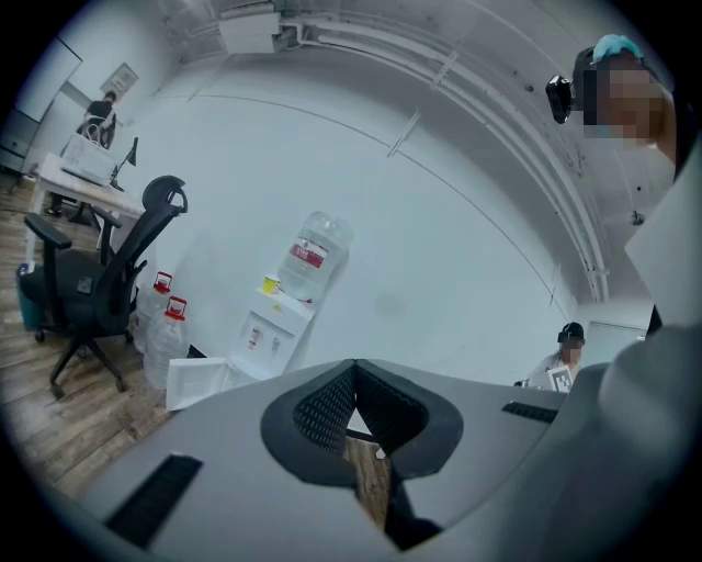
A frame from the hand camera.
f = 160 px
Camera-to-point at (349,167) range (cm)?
Maybe 104.0 cm.
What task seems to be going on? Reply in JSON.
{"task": "unclear; the gripper is empty and facing an office wall"}
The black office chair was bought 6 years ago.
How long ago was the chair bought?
6 years ago.
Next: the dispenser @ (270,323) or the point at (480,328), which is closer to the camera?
Should be the dispenser @ (270,323).
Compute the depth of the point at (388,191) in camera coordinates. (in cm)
About 106.6 cm from the camera.
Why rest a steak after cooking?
Resting lets the juices settle, so less runs out when you cut it.
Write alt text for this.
A fisheye view over a gripper shows a white-walled office with a water dispenser, a black desk chair and a few people.
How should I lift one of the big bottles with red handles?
Grip it by the red handle and support the base with your other hand, in case it's full.
